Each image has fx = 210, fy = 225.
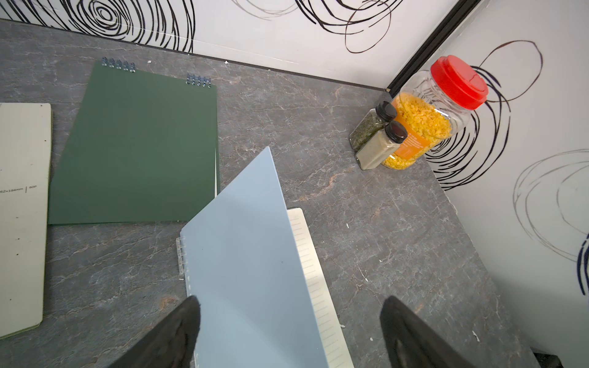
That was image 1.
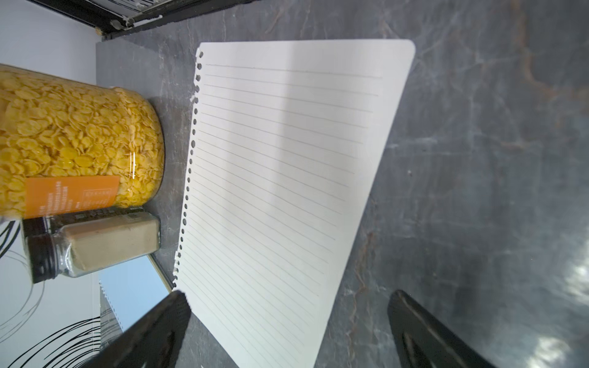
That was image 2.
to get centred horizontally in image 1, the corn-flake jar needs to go left.
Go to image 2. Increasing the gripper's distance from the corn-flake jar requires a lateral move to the right.
